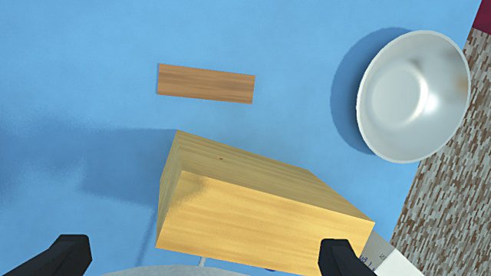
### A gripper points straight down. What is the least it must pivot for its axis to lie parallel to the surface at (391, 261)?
89°

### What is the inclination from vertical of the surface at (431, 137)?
36°

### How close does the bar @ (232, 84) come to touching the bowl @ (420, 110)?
3.7 inches

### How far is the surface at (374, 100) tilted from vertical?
90°

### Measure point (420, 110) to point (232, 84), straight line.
8.2 inches

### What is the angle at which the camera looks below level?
71°

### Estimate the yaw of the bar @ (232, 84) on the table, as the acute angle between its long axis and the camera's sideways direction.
7°

